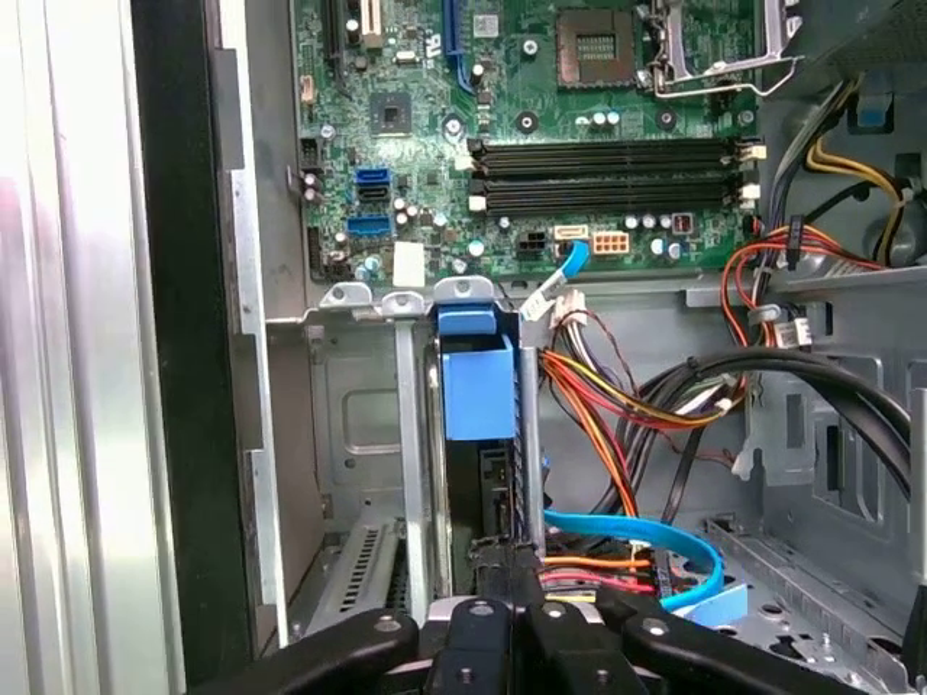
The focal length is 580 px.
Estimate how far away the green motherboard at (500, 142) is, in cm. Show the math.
Real size: about 23.1 cm
Edges: (300, 142), (739, 142)
Apparent size = 739 - 300 = 439 px
Depth = focal length * real size / apparent size = 580 * 23.1 / 439 = 30.5 cm
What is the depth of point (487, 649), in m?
0.10
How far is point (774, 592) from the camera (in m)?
0.26
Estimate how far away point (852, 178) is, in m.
0.33
